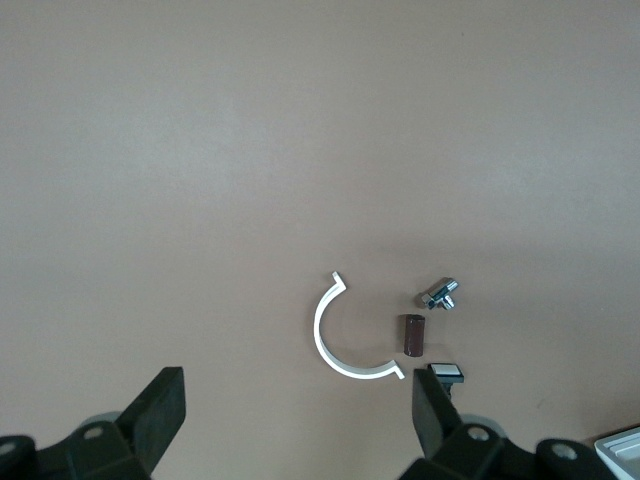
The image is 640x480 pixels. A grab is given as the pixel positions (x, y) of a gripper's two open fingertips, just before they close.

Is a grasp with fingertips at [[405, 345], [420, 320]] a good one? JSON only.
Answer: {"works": false, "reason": "too_narrow"}

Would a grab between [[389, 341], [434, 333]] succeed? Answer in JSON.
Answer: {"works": true}

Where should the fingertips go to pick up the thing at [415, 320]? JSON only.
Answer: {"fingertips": [[397, 332], [427, 333]]}

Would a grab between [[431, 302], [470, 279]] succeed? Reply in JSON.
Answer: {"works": false, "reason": "finger_hits_object"}

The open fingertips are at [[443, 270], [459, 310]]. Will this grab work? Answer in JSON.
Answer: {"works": true}

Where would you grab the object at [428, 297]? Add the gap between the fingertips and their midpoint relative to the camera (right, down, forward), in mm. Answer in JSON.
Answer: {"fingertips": [[432, 281], [451, 311]], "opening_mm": 59, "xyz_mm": [188, 83, 612]}

